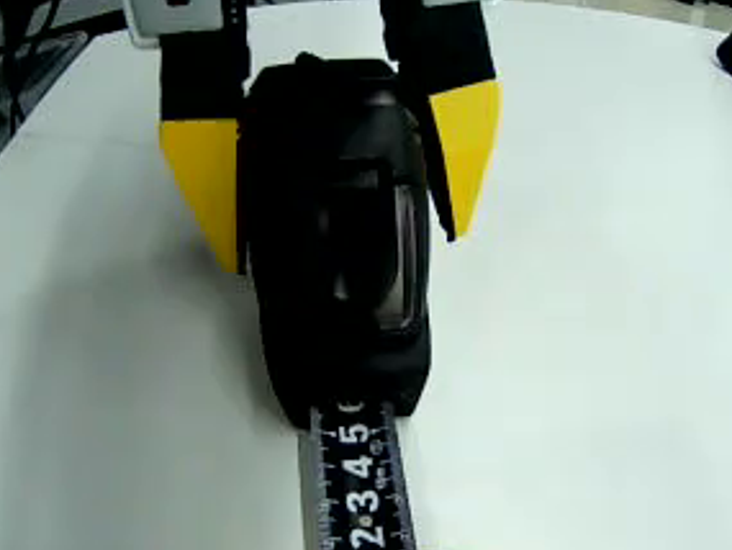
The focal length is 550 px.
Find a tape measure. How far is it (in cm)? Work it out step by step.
Position in the image: (366, 523)
Opposite edges: (317, 520), (406, 508)
Apparent span = sqrt((406 - 317)**2 + (520 - 508)**2) = 90 px
Actual span ~ 2.2 cm
Distance = focal length * actual span / apparent span = 550 * 2.2 / 90 = 13.4 cm
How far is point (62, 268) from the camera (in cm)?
20.4
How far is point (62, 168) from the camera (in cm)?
25.8
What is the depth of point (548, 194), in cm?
23.2
